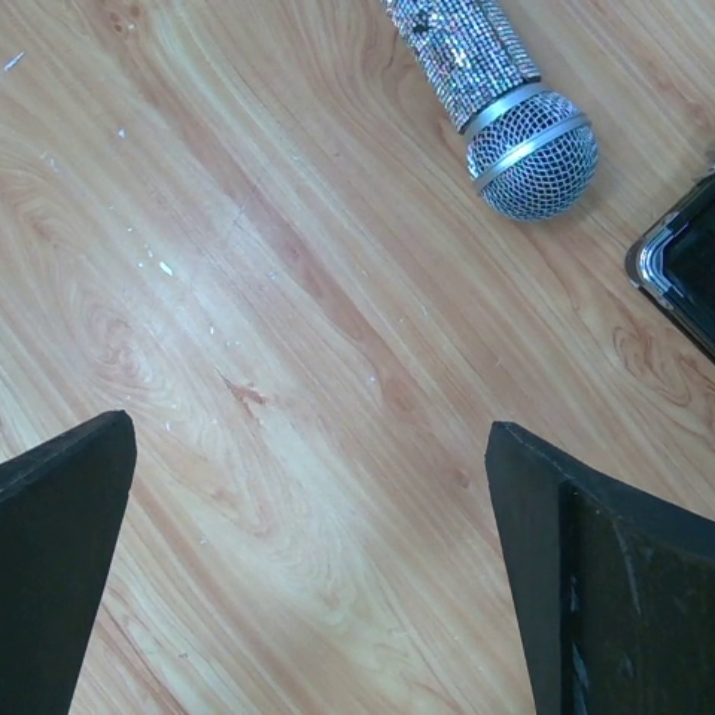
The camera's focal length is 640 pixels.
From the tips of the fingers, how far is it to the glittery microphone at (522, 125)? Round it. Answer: 0.16 m
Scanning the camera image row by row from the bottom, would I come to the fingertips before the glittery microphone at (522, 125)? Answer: yes
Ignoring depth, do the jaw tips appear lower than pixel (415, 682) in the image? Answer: no
